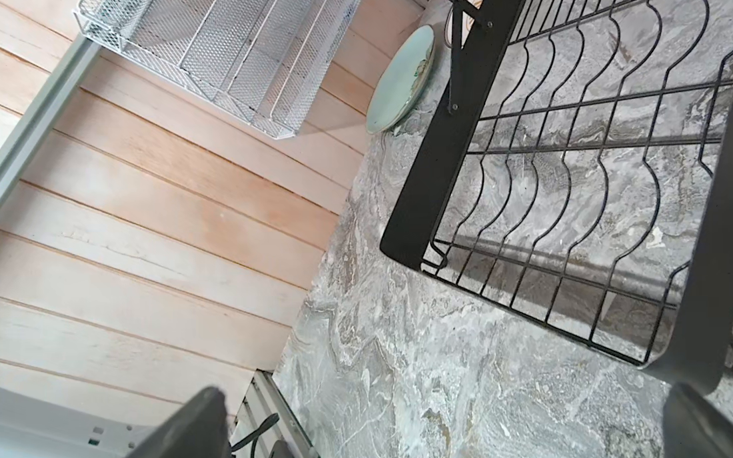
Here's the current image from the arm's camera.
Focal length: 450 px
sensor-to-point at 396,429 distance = 434 mm
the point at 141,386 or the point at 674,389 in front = The point at 674,389
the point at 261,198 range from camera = 817 mm
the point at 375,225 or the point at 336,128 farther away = The point at 336,128
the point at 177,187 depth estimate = 769 mm
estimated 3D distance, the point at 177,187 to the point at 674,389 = 775 mm
